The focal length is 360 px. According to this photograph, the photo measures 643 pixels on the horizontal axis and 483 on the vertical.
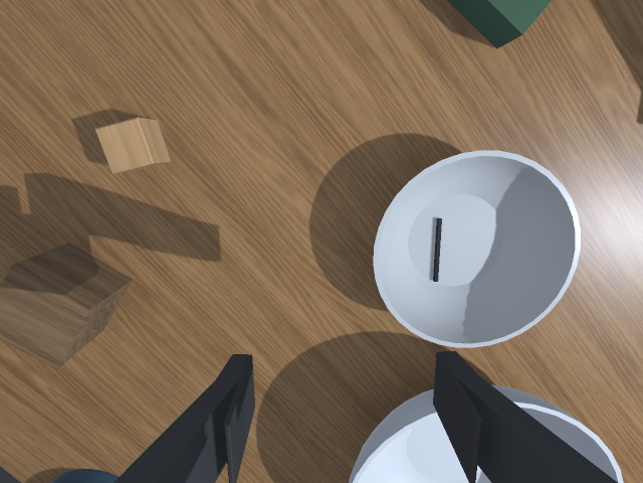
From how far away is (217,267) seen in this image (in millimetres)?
252

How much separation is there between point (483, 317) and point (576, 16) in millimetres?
187

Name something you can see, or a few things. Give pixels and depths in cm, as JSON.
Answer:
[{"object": "block", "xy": [58, 303], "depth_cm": 20.8}, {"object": "cube", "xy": [133, 145], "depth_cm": 20.6}, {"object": "bowl", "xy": [482, 249], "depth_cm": 24.4}]

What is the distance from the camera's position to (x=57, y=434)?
0.289 metres

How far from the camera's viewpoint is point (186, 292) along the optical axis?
257 millimetres

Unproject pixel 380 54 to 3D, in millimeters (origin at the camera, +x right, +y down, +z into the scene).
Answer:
(35, -112, 217)

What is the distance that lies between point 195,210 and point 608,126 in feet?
0.882

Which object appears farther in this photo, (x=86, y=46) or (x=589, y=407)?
(x=589, y=407)

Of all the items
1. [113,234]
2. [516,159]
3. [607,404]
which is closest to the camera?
[516,159]

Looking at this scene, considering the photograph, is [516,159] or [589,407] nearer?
[516,159]

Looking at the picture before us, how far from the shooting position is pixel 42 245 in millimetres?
249

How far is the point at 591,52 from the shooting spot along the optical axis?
216 millimetres

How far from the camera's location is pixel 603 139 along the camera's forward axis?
0.751ft

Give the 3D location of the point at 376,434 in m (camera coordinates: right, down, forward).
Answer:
(0.035, 0.122, 0.229)

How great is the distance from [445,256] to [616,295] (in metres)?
0.128

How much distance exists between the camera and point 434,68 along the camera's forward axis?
0.219 meters

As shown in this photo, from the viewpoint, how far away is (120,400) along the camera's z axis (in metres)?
0.281

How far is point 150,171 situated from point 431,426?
0.275 m
